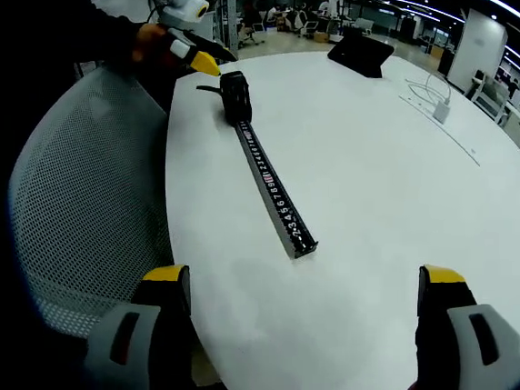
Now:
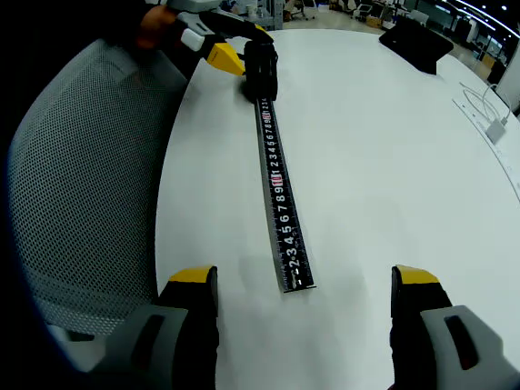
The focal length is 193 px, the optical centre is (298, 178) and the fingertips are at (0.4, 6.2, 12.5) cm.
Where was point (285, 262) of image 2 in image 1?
[289, 232]
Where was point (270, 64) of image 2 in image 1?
[244, 90]
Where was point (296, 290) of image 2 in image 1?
[303, 254]
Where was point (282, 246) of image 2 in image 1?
[284, 222]
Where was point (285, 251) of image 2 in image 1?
[287, 225]
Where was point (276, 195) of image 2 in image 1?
[270, 188]
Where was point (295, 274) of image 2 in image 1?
[299, 240]
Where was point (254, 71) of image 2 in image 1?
[231, 99]
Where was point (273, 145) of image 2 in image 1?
[258, 155]
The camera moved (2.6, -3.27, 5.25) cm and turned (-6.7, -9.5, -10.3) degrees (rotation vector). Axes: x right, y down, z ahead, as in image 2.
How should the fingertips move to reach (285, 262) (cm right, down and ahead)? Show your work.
In image 1: (289, 232)
Lens distortion: too large to triangulate
Depth ~ 14.2 cm
Right of the camera ~ -1.0 cm
Down from the camera ~ 6.6 cm
From the fingertips = (right, down, depth) - fingertips = (-1.0, 6.6, 14.2) - (0.4, 6.2, 12.5) = (-1.4, 0.4, 1.7) cm
Is that point where the fingertips would close? no
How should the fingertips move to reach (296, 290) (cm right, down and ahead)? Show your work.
In image 1: (303, 254)
Lens distortion: too large to triangulate
Depth ~ 13.3 cm
Right of the camera ~ -0.1 cm
Down from the camera ~ 8.8 cm
From the fingertips = (right, down, depth) - fingertips = (-0.1, 8.8, 13.3) - (0.4, 6.2, 12.5) = (-0.5, 2.6, 0.8) cm
Is that point where the fingertips would close? no
